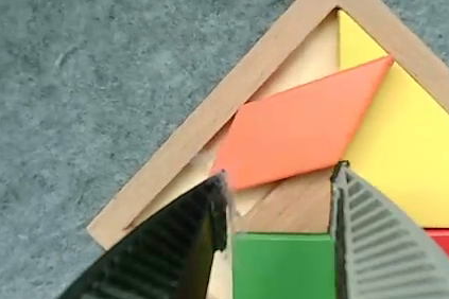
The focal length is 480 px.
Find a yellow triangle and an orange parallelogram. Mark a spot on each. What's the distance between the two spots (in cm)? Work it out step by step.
Yellow triangle: at (424, 151), depth ~ 15.0 cm
Orange parallelogram: at (301, 123), depth ~ 14.4 cm
Offset in the image plane ~ 4.0 cm
Depth offset = 15.0 - 14.4 = 0.6 cm
Straight-line distance = sqrt(offset in the image plane**2 + depth offset**2) = sqrt(4.0**2 + 0.6**2) = 4.0 cm
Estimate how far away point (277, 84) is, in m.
0.153
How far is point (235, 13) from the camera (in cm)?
15.7
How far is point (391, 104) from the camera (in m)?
0.148
